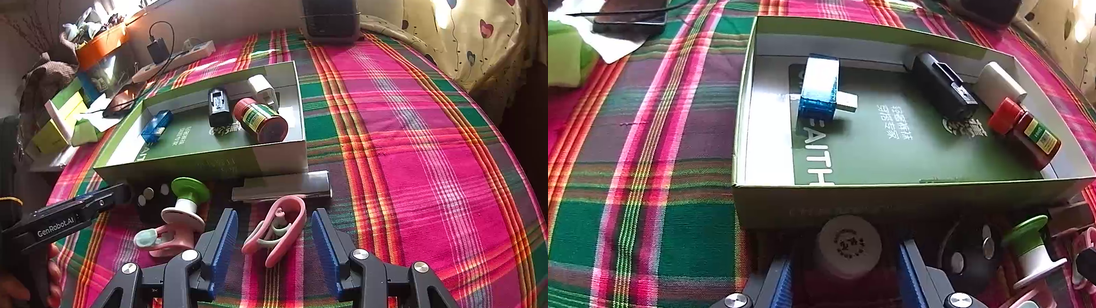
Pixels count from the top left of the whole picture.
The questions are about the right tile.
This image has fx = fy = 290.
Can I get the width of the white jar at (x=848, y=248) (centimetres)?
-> 2.7 centimetres
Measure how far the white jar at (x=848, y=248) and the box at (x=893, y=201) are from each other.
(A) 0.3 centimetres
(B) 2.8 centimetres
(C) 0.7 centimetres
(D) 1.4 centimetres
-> B
